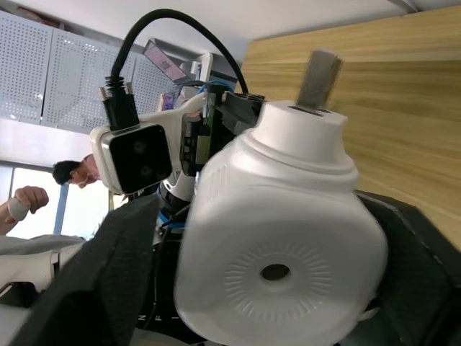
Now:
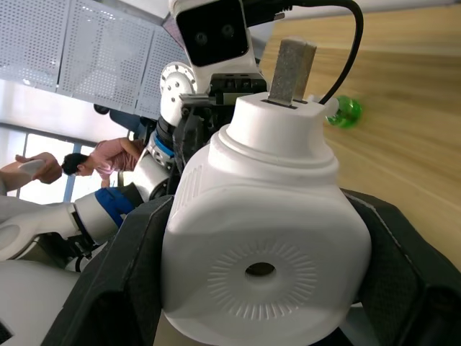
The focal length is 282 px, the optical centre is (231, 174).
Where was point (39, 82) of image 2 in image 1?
[23, 115]
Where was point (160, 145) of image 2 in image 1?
moved
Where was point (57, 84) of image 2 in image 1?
[41, 116]
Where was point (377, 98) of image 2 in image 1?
[347, 106]
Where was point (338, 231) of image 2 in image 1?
moved
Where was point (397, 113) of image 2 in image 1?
[367, 119]
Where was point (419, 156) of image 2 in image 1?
[391, 158]
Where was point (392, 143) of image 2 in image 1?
[365, 147]
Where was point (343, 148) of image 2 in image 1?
hidden
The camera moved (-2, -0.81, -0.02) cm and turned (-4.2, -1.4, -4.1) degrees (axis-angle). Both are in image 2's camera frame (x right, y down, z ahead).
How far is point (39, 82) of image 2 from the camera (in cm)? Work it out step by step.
Same point in image 1: (23, 115)
Lens distortion: small
Without the rotation = (23, 115) rotated by (4.2, 1.4, 4.1) degrees = (35, 80)
Parallax in x = 35 - 39 = -4 px, too small to triangulate
Depth by eye ≈ 127.8 cm
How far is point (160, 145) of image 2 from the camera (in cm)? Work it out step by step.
Same point in image 1: it moved, so can't triangulate
Depth by eye ≈ 35.0 cm
